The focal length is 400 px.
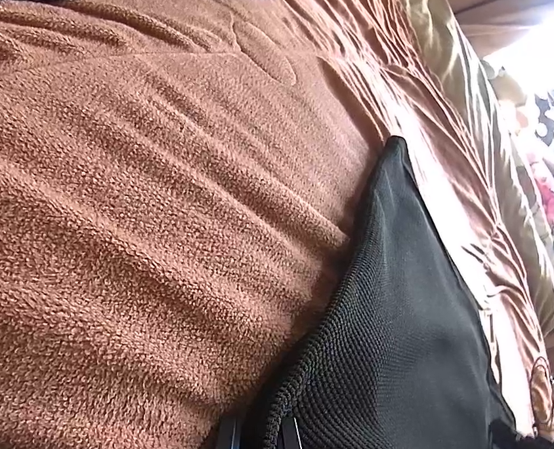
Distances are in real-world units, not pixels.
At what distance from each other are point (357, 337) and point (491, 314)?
0.539 metres

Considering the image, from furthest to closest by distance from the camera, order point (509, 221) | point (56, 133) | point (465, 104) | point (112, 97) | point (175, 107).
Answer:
point (509, 221), point (465, 104), point (175, 107), point (112, 97), point (56, 133)

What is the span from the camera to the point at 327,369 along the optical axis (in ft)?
0.442

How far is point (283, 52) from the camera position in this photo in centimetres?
27.8

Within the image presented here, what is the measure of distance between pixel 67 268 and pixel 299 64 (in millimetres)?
252

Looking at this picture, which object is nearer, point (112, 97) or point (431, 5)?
point (112, 97)

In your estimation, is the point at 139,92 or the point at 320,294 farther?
the point at 320,294

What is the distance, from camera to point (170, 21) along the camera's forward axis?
0.175 meters

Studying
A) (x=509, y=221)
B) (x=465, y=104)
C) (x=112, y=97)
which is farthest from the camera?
(x=509, y=221)

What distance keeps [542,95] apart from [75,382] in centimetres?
217.3

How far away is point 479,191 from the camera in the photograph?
782 mm

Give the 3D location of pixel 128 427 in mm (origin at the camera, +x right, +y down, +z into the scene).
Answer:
(-35, 46, 80)

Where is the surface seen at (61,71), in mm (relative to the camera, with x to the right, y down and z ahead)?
(-66, -53, 110)

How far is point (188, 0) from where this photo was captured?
0.206 meters

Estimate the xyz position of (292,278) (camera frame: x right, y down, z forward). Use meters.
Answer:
(0.006, 0.021, 0.159)

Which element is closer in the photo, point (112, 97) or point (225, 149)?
point (112, 97)

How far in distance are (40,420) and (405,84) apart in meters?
0.747

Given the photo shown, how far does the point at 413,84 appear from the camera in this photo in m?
0.705

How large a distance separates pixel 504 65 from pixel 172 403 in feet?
6.100

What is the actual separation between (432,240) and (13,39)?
32.5 centimetres

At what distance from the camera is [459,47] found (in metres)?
1.018

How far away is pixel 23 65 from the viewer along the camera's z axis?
0.098 metres

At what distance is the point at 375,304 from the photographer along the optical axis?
0.183 meters
